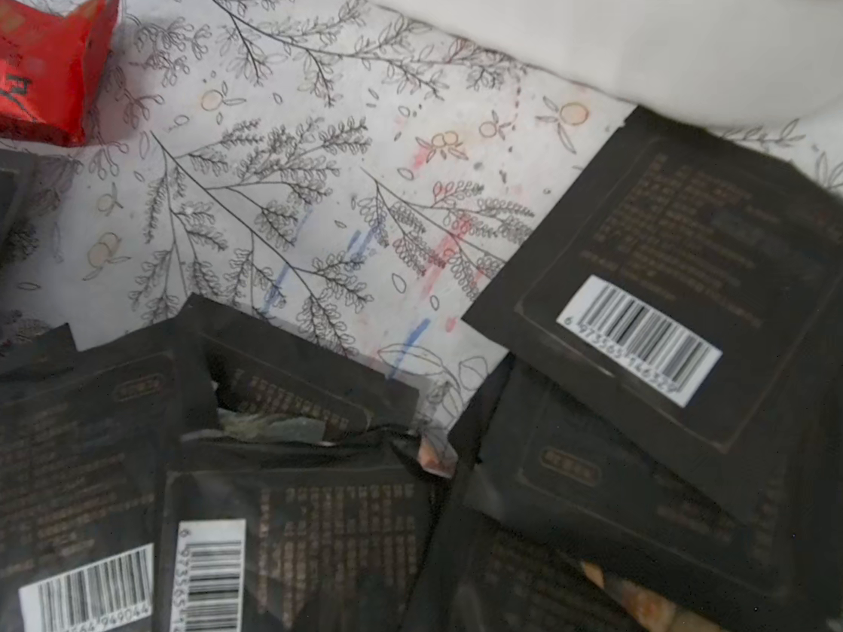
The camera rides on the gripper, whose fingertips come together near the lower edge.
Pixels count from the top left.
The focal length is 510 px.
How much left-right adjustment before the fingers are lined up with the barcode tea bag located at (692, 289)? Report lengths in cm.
right by 7 centimeters
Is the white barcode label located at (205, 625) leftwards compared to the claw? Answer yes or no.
yes
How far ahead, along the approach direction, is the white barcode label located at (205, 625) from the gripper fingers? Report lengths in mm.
20 millimeters
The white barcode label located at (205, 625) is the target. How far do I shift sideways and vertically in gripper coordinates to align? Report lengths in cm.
left by 5 centimeters, down by 3 centimeters
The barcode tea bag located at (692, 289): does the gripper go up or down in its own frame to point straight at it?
up
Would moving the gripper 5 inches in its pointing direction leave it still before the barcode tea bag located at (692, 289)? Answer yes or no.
no
